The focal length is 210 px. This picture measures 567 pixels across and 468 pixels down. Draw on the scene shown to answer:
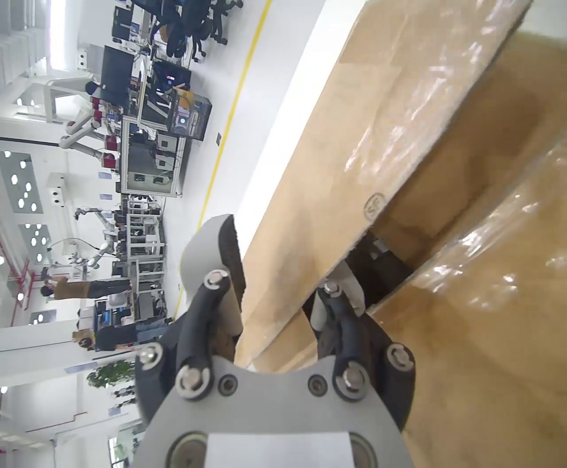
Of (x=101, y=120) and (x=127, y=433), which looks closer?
(x=101, y=120)

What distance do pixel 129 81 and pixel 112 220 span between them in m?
3.110

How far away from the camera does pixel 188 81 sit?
314.1 centimetres

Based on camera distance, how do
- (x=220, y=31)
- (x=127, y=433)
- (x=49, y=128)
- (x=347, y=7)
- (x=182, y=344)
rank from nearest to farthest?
(x=182, y=344), (x=347, y=7), (x=220, y=31), (x=49, y=128), (x=127, y=433)

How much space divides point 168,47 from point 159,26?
12.30 inches

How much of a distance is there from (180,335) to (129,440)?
727.1 centimetres

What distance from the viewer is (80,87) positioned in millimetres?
3048

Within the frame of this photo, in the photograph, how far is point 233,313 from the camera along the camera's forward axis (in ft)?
0.321

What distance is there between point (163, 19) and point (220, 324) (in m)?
3.518

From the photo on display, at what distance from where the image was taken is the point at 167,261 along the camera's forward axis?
4554 mm

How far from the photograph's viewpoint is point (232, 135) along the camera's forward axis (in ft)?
6.558

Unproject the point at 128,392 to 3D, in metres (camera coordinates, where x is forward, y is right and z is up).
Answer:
(4.714, -3.502, -3.702)

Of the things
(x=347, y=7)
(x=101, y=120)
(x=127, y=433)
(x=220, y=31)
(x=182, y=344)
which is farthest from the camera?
(x=127, y=433)

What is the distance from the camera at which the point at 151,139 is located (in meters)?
3.220

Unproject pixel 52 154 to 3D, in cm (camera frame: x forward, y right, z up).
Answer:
(392.9, -452.3, 163.5)

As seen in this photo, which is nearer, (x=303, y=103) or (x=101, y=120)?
(x=303, y=103)

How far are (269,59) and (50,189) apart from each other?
535.7cm

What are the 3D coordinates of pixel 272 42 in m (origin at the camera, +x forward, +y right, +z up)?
(1.503, -0.026, 1.434)

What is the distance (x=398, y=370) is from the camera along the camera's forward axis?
0.066 metres

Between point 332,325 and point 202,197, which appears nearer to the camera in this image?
point 332,325

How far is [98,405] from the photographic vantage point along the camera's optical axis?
4350 millimetres

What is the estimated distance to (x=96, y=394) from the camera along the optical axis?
4386 mm

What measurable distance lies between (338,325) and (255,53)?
2224 mm
